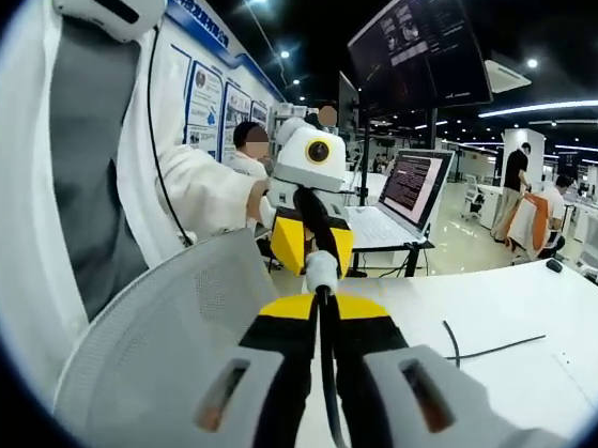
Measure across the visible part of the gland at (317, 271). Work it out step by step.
True size ≈ 1.9 cm
Edges: (305, 271), (336, 271)
Size in the image = 336 - 305 = 31 px
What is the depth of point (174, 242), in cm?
24.6
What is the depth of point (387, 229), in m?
0.619
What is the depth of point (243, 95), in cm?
283.8
